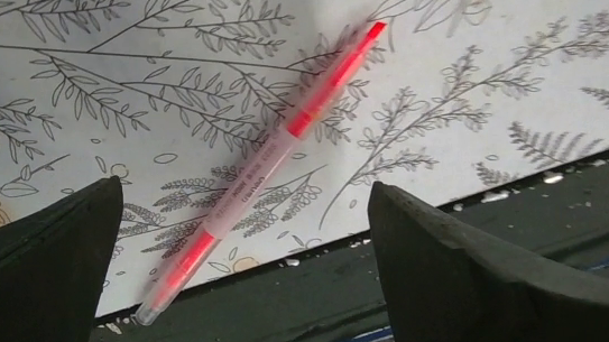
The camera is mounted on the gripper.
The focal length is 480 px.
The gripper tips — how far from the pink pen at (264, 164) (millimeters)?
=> 19 mm
